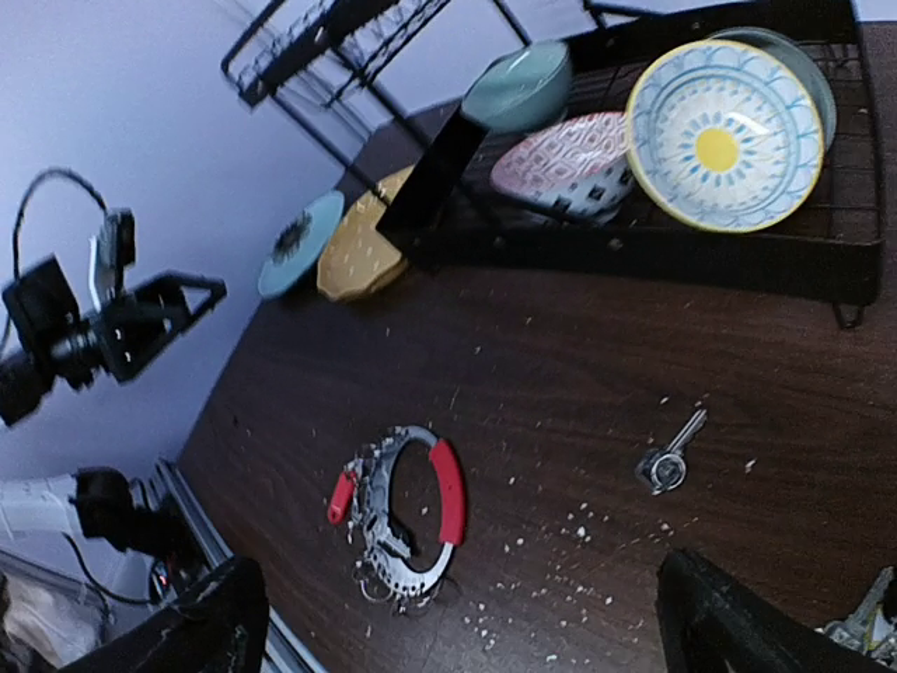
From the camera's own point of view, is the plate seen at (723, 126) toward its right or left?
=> Right
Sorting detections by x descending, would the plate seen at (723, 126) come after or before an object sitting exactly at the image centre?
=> Before
